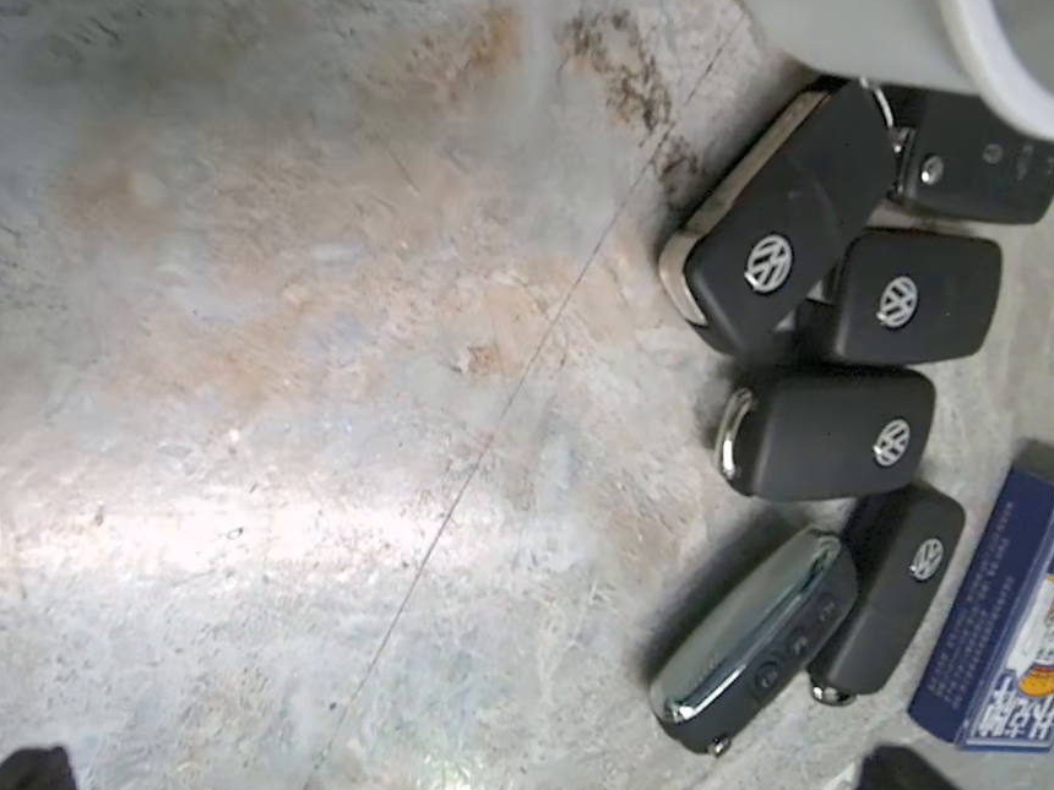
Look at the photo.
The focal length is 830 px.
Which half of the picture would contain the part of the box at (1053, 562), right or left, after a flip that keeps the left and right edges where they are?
right
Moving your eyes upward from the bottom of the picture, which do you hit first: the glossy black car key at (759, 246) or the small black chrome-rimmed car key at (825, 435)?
the small black chrome-rimmed car key
